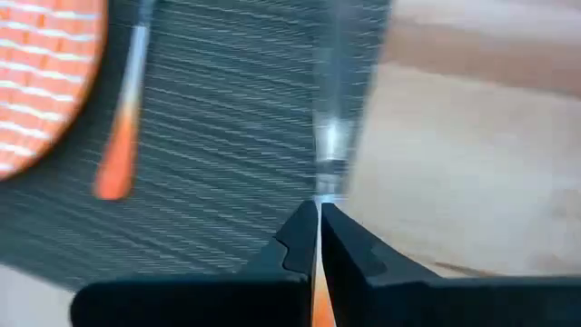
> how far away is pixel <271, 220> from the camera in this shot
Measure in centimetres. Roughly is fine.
Around 17 cm
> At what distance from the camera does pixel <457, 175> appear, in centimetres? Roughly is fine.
Around 15 cm
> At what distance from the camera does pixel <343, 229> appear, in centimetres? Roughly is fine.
Around 8 cm
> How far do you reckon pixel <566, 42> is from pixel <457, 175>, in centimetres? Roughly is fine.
Around 8 cm
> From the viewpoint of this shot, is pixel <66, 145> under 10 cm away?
No
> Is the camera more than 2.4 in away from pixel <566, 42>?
Yes
